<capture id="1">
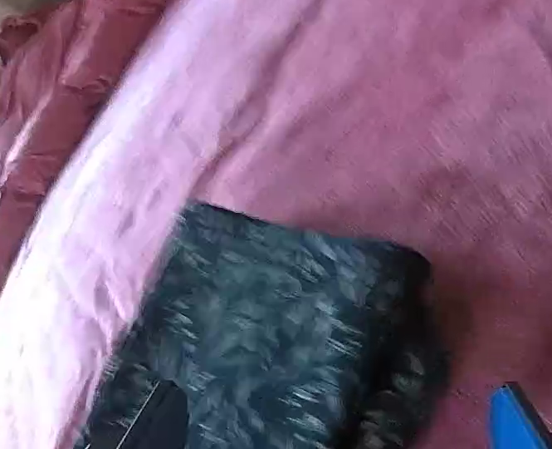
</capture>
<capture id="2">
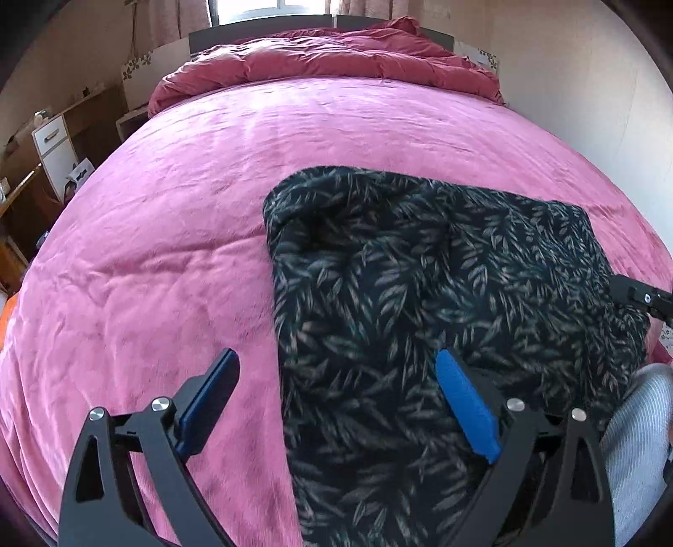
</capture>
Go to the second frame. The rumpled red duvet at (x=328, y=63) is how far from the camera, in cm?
Approximately 74.5 cm.
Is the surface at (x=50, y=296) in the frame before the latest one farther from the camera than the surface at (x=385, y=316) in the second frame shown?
Yes.
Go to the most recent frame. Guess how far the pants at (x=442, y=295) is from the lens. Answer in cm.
Approximately 13.4 cm.
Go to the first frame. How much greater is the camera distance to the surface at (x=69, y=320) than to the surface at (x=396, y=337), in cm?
Approximately 28.8 cm.
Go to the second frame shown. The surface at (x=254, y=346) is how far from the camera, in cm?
Approximately 14.5 cm.
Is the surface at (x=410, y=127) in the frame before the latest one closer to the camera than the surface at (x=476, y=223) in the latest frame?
No.
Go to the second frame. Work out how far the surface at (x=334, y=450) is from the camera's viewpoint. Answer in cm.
Approximately 8.8 cm.
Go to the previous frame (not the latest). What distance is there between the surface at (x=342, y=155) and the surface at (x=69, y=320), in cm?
Approximately 32.4 cm.
